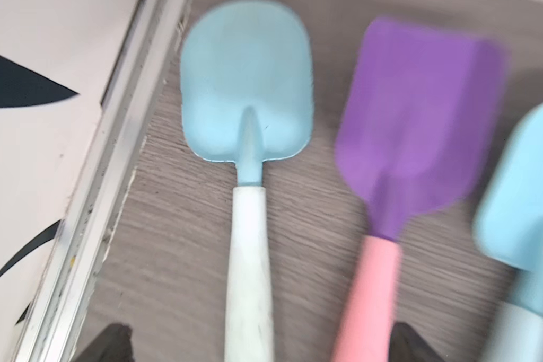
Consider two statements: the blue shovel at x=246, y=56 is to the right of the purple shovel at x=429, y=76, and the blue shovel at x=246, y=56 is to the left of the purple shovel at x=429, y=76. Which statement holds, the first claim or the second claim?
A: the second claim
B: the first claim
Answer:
A
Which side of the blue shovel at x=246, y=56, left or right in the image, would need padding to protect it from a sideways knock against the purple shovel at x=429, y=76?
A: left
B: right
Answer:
B
